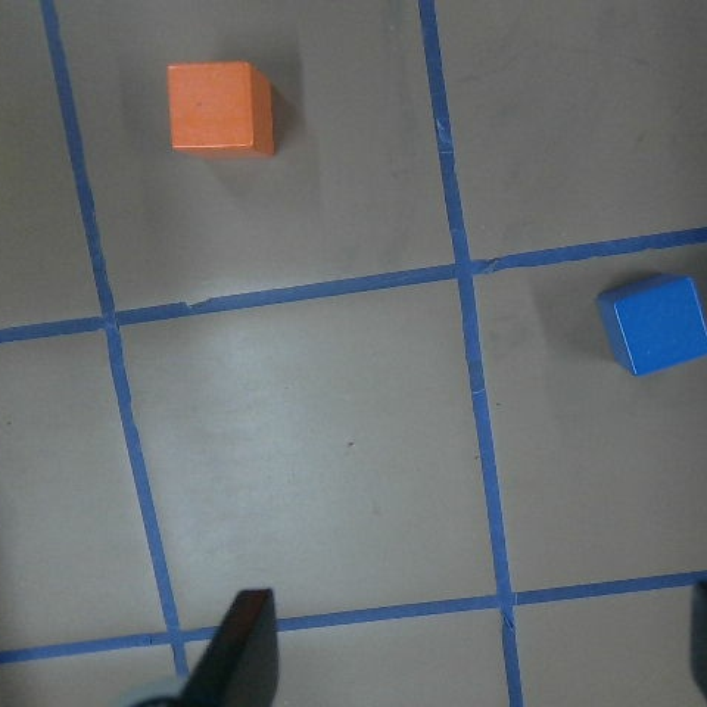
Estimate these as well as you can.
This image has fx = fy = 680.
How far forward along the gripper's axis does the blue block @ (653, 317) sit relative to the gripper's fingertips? Close to 0.254 metres.
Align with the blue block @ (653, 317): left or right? Looks like right.
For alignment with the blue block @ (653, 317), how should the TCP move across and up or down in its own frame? You'd move 0.122 metres to the right and 0.057 metres up.
